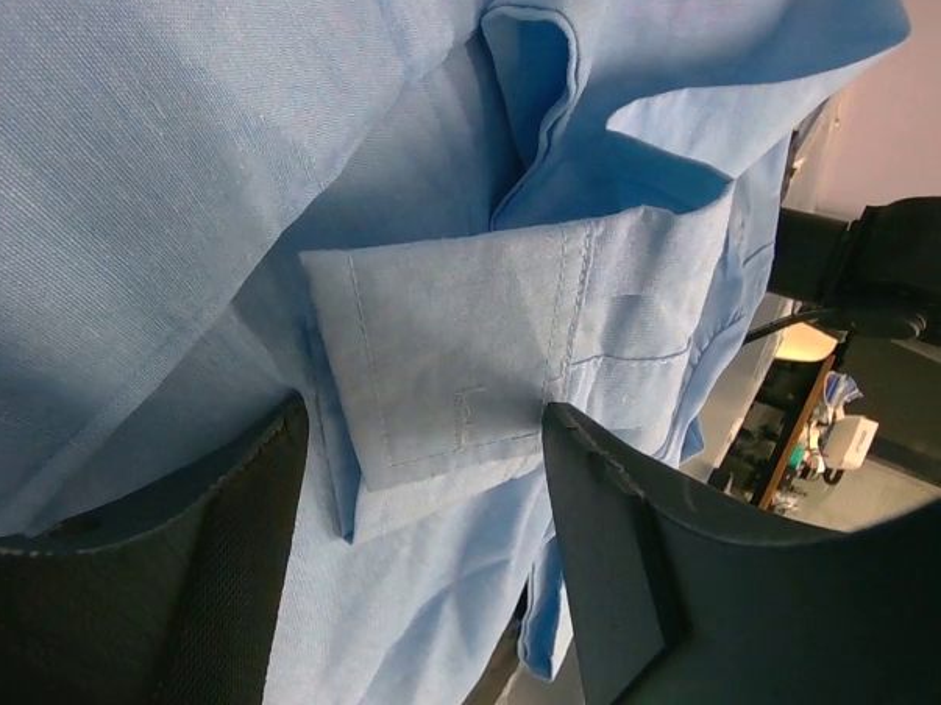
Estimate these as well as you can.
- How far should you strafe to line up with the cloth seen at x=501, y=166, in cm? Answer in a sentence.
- Measured left/right from the fingertips, the cloth seen at x=501, y=166 sits 2.0 centimeters to the right.
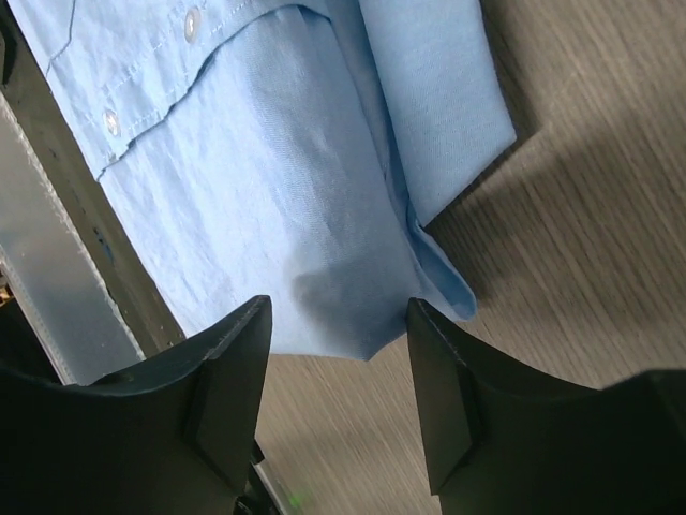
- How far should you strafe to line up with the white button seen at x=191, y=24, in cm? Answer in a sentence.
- Measured left/right from the fingertips, the white button seen at x=191, y=24 sits 5.2 centimeters to the left.
